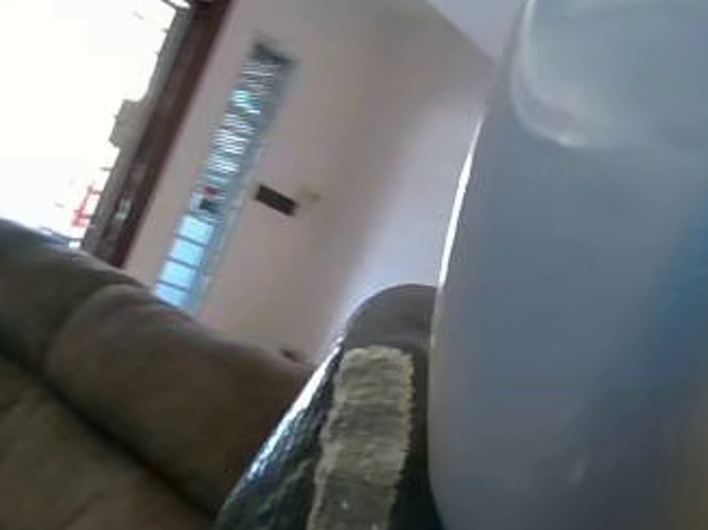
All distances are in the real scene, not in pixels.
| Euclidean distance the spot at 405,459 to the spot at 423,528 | 0.005 m |
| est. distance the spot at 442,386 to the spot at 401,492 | 0.008 m |
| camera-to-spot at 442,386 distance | 0.057 m |
